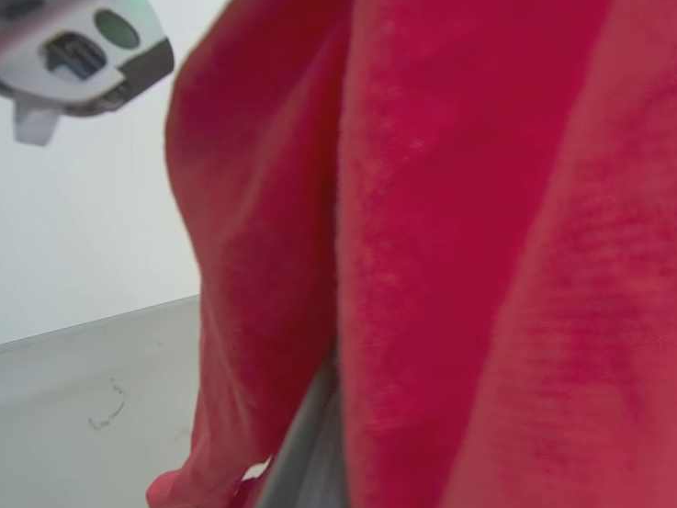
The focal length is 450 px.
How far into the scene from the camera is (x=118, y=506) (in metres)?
0.607

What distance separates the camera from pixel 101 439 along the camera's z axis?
2.248 feet

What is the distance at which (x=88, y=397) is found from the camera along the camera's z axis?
0.741 metres

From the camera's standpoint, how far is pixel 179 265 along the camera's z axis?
0.809m

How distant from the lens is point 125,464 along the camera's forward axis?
2.160 ft

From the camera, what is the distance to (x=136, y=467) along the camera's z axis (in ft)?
2.154
